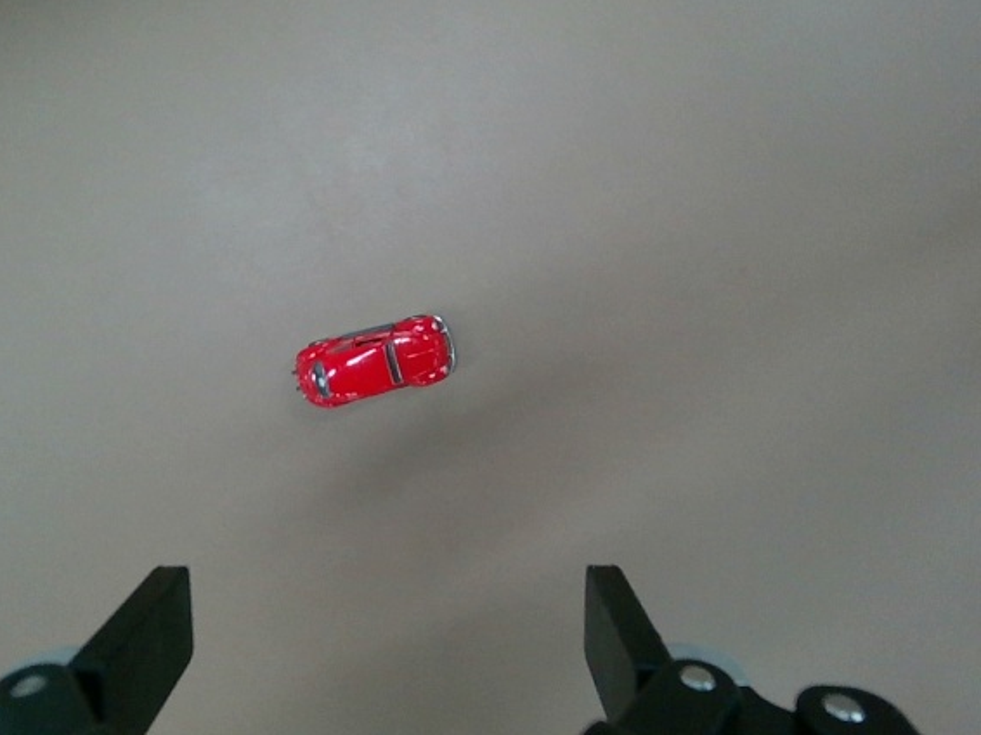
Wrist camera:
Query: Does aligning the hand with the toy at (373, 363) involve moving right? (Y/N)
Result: N
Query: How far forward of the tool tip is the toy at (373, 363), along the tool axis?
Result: Approximately 28.6 cm.
